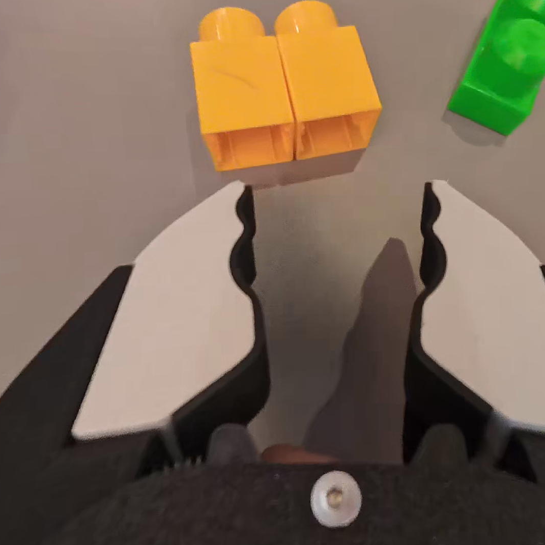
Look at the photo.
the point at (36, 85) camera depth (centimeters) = 17.8
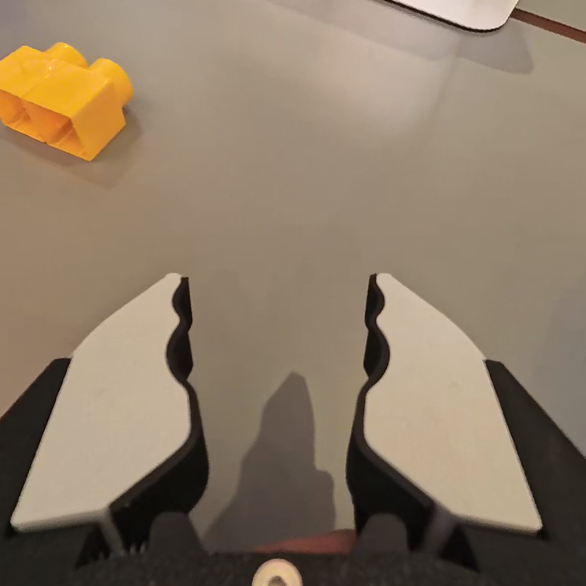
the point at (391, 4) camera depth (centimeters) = 36.5
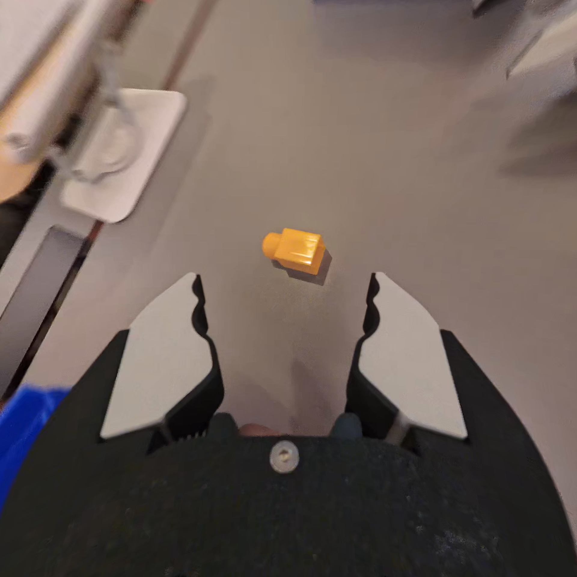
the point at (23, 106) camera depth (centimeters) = 21.3
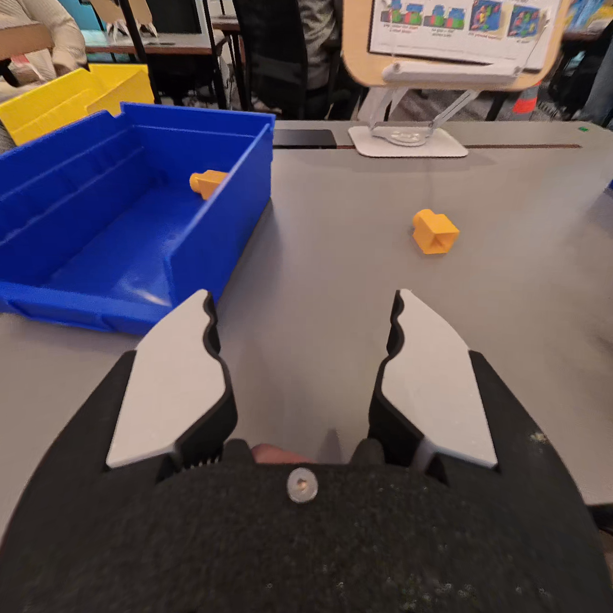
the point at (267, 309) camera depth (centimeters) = 26.0
